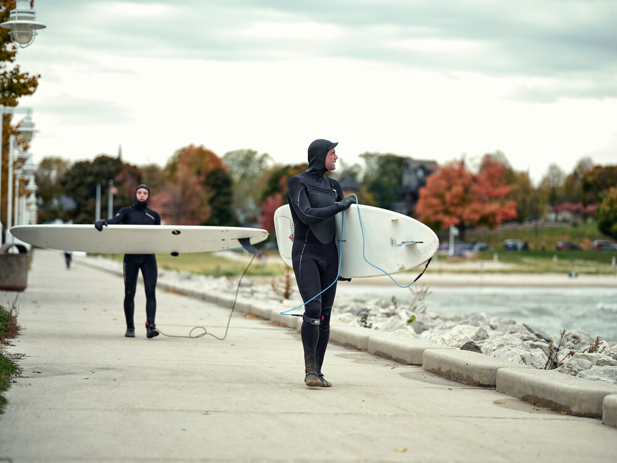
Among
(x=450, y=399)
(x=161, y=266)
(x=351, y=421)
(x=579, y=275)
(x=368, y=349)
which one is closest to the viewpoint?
(x=351, y=421)

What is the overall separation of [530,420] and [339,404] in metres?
1.44

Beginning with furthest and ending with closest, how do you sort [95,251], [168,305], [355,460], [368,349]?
[168,305]
[95,251]
[368,349]
[355,460]

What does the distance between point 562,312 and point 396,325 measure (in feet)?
61.4

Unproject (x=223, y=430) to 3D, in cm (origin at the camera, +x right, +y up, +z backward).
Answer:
(-55, -129, -523)

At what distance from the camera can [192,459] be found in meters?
4.51

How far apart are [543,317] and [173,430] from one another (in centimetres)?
2328

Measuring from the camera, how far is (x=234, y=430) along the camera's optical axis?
525 cm

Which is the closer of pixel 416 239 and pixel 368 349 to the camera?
pixel 416 239

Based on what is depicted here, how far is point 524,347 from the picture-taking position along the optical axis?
10.5m

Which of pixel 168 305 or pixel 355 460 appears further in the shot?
pixel 168 305

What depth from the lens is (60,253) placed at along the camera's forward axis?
238ft

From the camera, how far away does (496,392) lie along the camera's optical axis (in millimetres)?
7203

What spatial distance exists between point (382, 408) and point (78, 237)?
286 inches

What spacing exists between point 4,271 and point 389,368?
1127cm

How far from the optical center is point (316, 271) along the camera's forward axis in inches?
276

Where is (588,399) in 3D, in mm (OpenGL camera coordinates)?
(2123, -1271, -6133)

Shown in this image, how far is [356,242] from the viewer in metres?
7.79

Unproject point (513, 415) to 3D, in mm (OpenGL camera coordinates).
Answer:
(1556, -1396, -6148)

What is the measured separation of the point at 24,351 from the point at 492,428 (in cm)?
554

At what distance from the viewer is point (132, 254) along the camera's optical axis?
35.7 feet

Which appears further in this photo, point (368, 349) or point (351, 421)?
point (368, 349)

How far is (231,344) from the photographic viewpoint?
10.6 m
